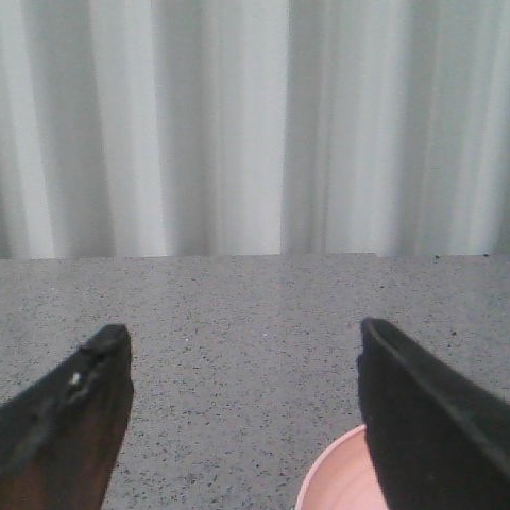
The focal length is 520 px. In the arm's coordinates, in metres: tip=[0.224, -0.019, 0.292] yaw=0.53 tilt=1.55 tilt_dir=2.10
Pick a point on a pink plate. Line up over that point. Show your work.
Pink plate: at (334, 480)
Where the gripper would land: below the image
Error right in the image ~ 0.068 m
Error up in the image ~ 0.147 m
Image right, in the arm's axes = (cos(yaw), sin(yaw)) = (cos(0.53), sin(0.53)) = (0.863, 0.506)
Image up, in the arm's axes = (-sin(yaw), cos(yaw)) = (-0.506, 0.863)
Move = error right * image right + error up * image up = 0.068 * (0.863, 0.506) + 0.147 * (-0.506, 0.863) = (-0.016, 0.161) m
Target = tip + move = (0.224, -0.019) + (-0.016, 0.161) = (0.208, 0.142) m
Distance to move = sqrt((-0.016)**2 + 0.161**2) = 0.162 m
Lined up before the move (within 0.02 m)? 0.162 >= 0.02, so no
